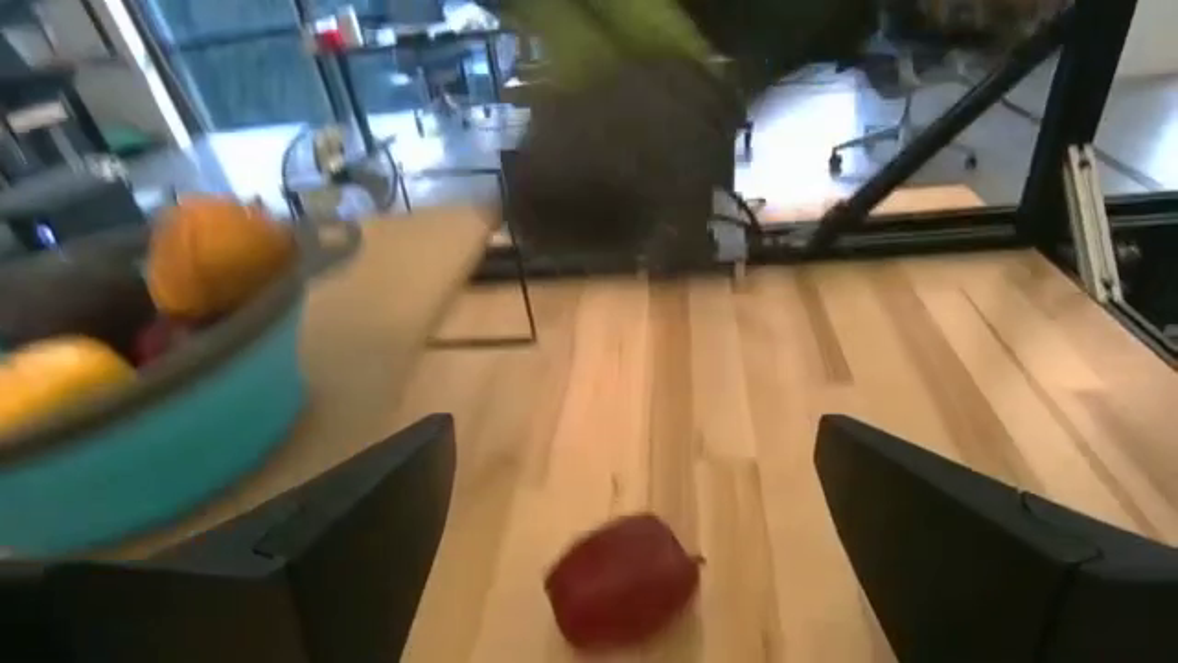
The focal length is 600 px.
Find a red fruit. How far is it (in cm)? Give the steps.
Position in the image: (623, 579)
Edges: (560, 627), (679, 543)
Size in the image = √((679 − 560)² + (627 − 543)²) = 146 px
Actual size ≈ 7.7 cm
Depth = focal length × actual size / size in the image = 600 × 7.7 / 146 = 31.6 cm
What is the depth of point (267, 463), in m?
0.277
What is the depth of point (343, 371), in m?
0.336
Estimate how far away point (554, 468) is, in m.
0.455
